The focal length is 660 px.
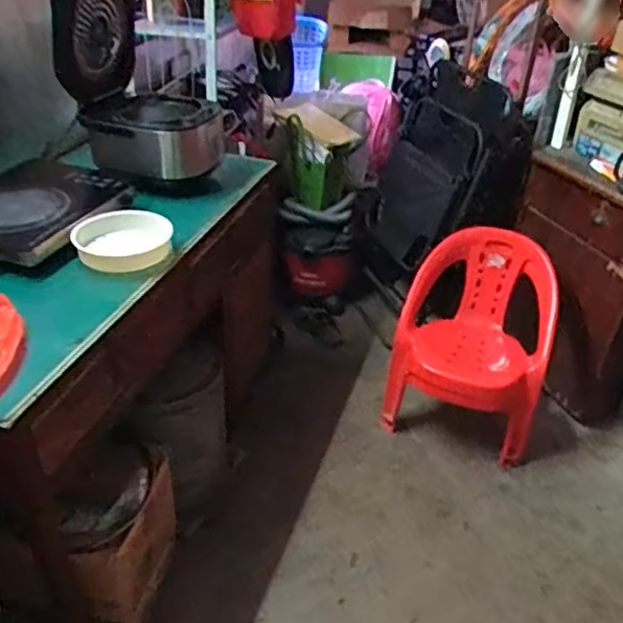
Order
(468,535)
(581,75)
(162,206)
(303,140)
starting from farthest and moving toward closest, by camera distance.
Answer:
(303,140), (581,75), (468,535), (162,206)

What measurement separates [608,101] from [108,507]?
6.490 ft

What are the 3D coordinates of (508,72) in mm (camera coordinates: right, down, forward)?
(770, -933, 2589)

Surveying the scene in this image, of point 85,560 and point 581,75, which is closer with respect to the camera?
point 85,560

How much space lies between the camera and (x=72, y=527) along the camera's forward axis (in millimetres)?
1573

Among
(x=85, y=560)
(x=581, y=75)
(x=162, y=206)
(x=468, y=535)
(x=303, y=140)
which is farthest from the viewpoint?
(x=303, y=140)

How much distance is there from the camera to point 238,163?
194.6 centimetres

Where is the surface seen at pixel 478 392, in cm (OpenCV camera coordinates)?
(54.1, 26.3, 214.9)

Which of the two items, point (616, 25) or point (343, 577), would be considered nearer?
point (343, 577)

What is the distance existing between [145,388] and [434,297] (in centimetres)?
135.2

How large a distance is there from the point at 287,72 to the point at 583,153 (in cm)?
105.8

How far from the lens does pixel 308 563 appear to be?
1889mm

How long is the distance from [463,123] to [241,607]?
1.863 meters

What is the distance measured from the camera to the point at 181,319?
1644 mm

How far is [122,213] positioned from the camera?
61.32 inches

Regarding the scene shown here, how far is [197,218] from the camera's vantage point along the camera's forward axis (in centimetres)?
177.1

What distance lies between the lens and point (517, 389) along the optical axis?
2120 millimetres

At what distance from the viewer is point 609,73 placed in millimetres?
2166

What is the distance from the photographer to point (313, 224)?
2.793 meters

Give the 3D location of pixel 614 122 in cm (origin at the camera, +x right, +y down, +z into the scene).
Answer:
(98.6, -61.4, 215.9)

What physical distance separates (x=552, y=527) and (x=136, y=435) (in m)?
1.283

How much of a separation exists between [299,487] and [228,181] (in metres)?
0.995
